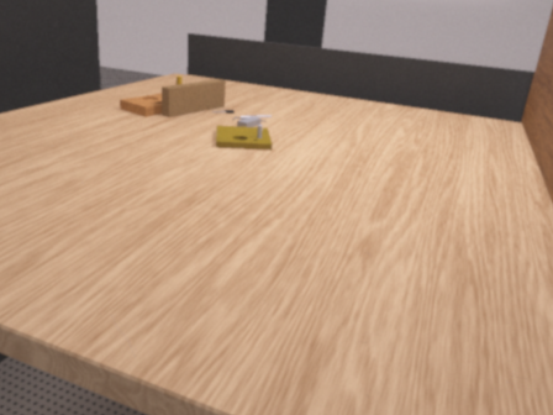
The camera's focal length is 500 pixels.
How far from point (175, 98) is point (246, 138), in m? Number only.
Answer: 0.221
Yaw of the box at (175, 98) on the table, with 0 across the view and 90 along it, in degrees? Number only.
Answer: 53
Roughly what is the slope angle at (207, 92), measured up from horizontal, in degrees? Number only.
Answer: 90
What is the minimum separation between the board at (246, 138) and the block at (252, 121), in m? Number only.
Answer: 0.027
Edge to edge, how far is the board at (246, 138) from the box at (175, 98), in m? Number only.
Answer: 0.130
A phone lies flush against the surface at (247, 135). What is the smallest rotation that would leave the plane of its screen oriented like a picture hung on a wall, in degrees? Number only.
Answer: 88
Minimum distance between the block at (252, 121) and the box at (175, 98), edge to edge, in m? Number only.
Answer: 0.127
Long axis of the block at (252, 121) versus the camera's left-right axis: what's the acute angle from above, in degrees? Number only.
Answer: 59
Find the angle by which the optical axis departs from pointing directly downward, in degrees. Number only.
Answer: 66
